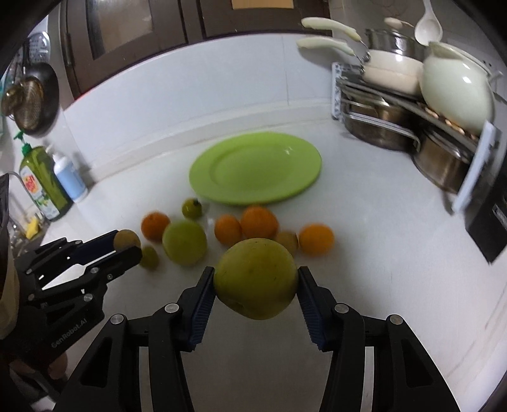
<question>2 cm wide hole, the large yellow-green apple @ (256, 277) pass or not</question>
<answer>No.</answer>
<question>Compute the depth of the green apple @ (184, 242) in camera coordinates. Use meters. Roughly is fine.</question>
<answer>0.18 m.</answer>
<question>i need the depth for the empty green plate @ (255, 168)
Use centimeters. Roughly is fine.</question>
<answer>32 cm.</answer>
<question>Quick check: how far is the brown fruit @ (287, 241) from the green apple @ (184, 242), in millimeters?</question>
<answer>103 mm.</answer>
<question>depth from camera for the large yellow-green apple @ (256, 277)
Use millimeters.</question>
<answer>91 mm.</answer>
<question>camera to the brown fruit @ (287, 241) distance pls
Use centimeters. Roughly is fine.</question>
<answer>19 cm.</answer>
